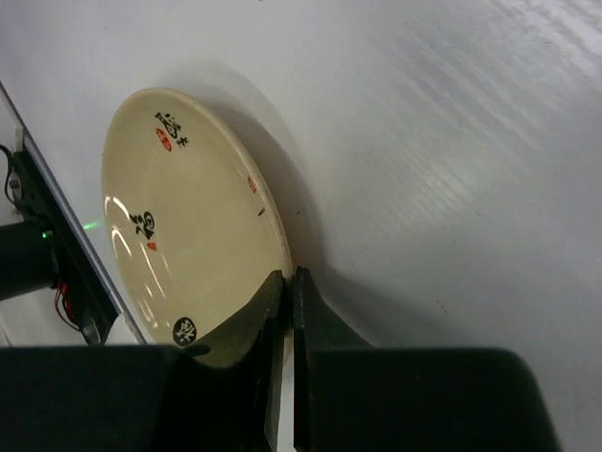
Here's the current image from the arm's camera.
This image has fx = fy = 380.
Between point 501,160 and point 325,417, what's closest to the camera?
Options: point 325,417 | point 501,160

point 325,417

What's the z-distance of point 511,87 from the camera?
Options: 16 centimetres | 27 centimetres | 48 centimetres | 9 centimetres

9 centimetres

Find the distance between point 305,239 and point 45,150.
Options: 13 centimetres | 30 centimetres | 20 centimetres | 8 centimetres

30 centimetres

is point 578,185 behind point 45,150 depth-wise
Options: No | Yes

No

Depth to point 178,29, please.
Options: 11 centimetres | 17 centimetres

17 centimetres

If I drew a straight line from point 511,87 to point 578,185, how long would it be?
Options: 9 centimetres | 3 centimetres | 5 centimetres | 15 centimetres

3 centimetres

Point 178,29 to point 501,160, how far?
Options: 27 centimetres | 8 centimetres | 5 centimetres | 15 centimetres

15 centimetres

